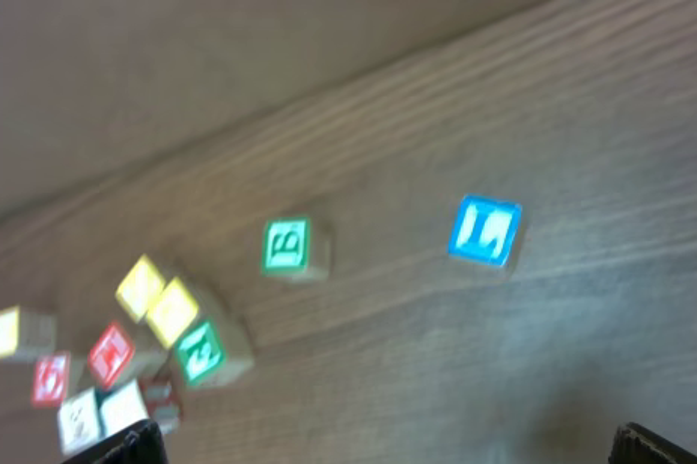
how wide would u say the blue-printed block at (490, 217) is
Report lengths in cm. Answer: 2.9
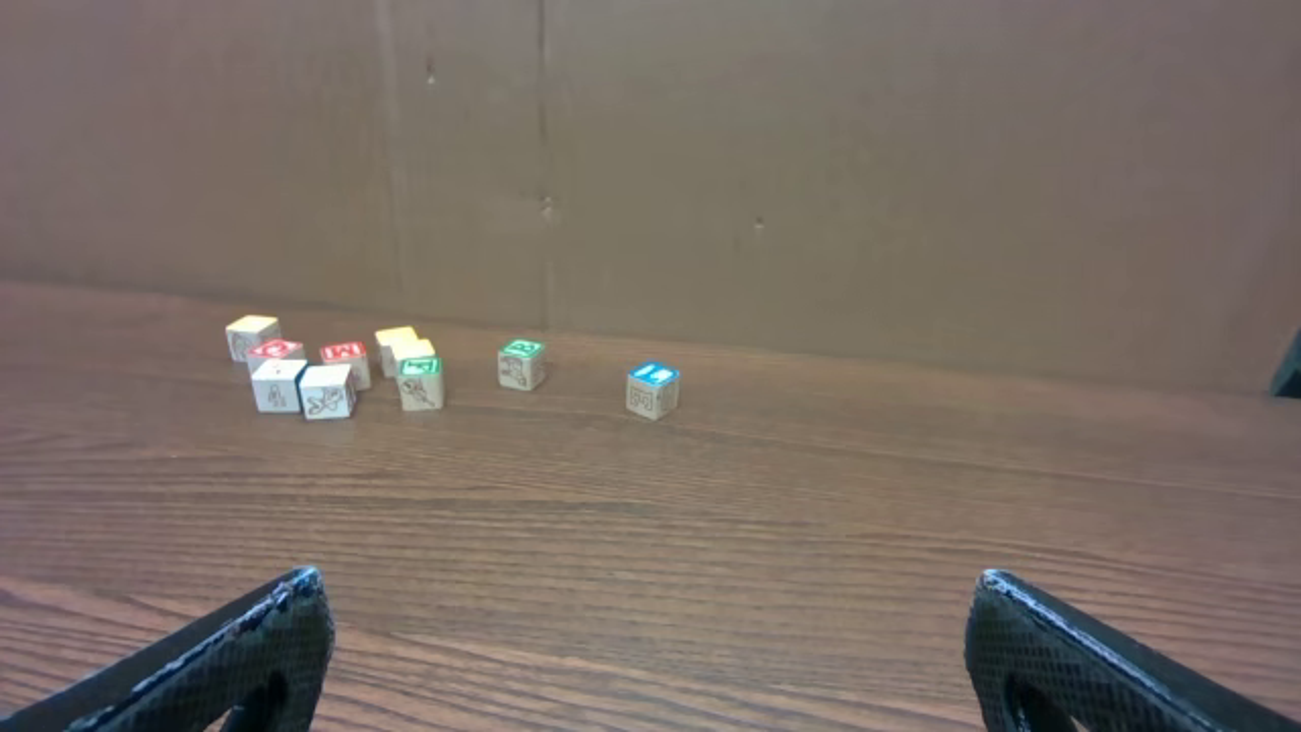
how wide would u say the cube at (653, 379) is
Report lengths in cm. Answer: 3.8
